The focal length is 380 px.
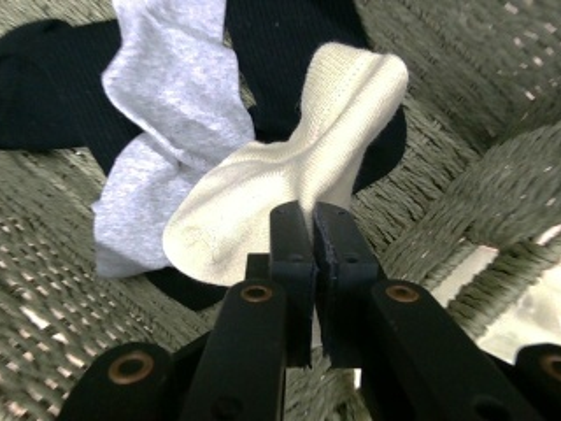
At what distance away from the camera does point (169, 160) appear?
0.205m

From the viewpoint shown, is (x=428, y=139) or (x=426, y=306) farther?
(x=428, y=139)

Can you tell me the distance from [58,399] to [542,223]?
0.198m

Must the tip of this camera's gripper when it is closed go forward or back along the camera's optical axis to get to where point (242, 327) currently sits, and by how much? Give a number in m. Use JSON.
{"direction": "back", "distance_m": 0.047}

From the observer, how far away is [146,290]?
246mm

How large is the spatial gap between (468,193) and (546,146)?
0.133ft

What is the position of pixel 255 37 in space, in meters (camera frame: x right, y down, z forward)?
(-0.015, -0.098, 0.215)

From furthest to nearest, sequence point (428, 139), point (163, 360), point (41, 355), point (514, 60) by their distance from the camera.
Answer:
point (428, 139), point (514, 60), point (41, 355), point (163, 360)

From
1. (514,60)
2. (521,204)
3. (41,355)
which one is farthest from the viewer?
(514,60)

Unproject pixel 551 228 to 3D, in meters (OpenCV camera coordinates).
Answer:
(0.086, 0.006, 0.123)

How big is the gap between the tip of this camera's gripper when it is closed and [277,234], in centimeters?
1.8

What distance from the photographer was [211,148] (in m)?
0.207

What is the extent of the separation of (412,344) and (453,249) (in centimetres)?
12.2

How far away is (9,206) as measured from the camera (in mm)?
242

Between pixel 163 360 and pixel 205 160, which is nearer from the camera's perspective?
pixel 163 360

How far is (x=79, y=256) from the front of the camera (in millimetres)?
249

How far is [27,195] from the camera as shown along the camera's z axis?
0.243 metres

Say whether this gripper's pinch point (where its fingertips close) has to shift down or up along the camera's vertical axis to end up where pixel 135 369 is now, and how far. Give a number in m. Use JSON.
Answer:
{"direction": "down", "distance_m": 0.019}

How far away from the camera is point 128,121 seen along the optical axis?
217 millimetres

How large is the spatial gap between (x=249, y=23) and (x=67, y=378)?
0.204 meters

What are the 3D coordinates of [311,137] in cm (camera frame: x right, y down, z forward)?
(1.3, -3.0, 16.0)

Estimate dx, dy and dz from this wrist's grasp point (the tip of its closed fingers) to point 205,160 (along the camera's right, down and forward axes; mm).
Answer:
(-44, -32, 81)

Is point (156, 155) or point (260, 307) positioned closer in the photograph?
point (260, 307)

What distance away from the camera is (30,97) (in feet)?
0.722

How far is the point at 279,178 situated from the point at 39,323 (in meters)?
0.141

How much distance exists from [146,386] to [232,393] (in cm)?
1.3

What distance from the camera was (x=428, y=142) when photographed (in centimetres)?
22.4
